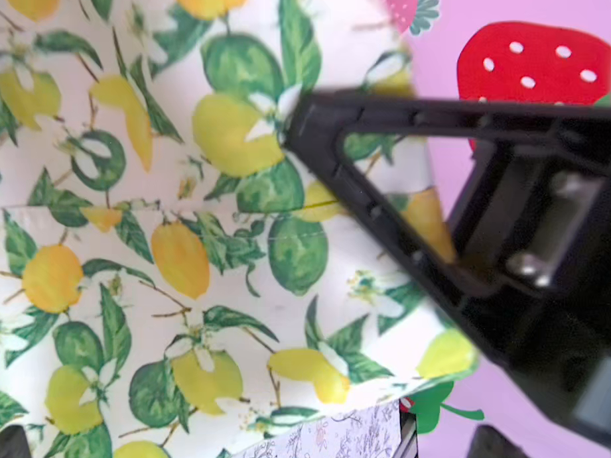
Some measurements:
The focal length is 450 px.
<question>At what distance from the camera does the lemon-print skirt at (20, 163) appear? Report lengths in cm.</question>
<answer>15.2</answer>
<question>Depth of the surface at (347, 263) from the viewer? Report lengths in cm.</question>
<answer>12.6</answer>
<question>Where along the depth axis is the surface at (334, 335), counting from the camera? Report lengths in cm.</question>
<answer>13.1</answer>
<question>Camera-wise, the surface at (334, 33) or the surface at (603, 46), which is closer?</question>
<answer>surface at (334, 33)</answer>
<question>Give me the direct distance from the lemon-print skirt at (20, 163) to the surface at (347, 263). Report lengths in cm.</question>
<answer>12.3</answer>
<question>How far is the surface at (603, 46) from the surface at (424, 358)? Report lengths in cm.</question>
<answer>51.8</answer>
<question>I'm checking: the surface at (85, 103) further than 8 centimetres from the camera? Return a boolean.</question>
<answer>True</answer>
